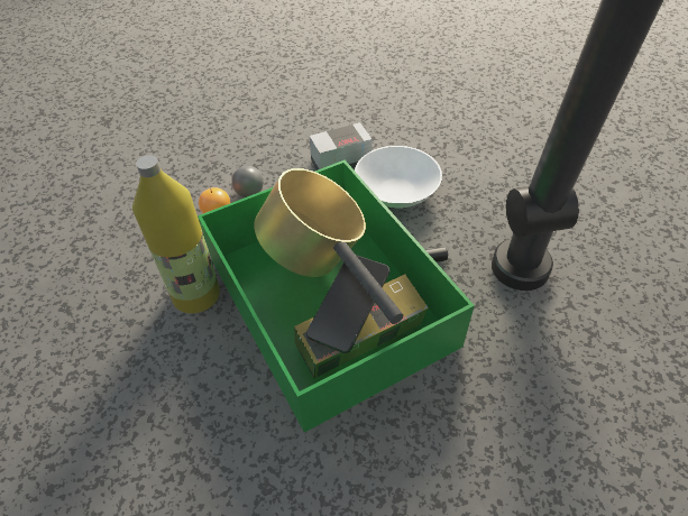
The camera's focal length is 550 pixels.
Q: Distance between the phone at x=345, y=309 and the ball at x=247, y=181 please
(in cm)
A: 40.9 cm
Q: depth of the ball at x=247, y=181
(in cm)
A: 112.5 cm
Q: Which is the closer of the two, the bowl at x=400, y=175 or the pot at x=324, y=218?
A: the pot
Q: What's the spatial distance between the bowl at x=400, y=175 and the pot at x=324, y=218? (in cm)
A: 25.8 cm
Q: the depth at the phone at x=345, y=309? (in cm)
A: 85.8 cm
